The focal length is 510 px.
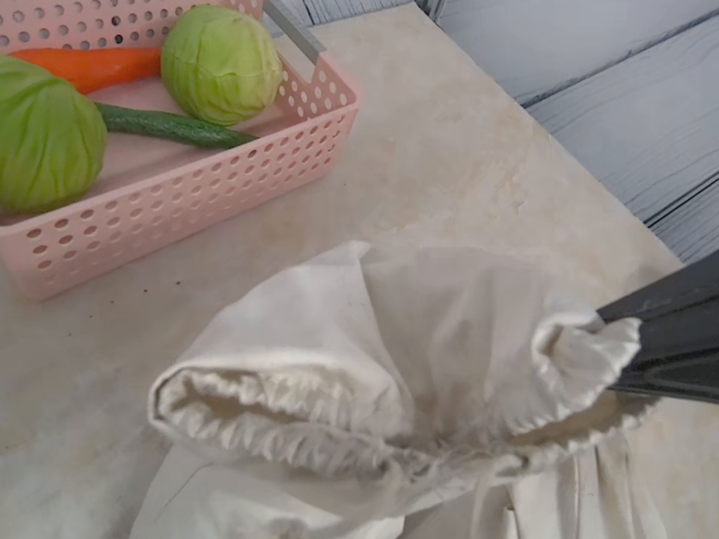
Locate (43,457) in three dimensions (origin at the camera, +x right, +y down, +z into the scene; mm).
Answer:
(-181, 102, 295)

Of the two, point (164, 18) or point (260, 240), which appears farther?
point (164, 18)

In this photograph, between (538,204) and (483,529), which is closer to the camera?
(483,529)

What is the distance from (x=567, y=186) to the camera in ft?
1.952

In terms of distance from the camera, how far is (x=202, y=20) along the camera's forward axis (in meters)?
0.413

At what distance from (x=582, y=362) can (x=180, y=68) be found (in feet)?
1.293

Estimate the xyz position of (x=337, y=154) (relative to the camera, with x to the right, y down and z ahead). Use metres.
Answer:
(-0.018, -0.094, 0.463)

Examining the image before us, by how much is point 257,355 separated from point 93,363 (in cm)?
25.1

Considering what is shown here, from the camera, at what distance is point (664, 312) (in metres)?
0.111

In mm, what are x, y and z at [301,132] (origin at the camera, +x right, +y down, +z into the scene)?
(-43, -96, 396)

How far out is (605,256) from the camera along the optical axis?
21.57 inches

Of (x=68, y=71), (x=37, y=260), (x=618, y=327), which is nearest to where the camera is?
(x=618, y=327)

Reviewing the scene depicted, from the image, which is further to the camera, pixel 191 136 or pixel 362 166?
pixel 362 166

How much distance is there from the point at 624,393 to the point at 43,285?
13.26 inches

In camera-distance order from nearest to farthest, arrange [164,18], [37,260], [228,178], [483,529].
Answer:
[483,529]
[37,260]
[228,178]
[164,18]

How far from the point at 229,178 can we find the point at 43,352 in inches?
6.35

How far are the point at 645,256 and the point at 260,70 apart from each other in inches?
17.86

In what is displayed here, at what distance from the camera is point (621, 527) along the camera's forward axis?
0.273 metres

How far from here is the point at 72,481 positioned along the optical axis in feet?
0.960

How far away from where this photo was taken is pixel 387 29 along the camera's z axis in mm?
657

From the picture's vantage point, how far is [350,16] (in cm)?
66.6

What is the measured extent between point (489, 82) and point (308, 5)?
24.0 cm

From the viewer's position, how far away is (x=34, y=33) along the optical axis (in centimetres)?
40.5
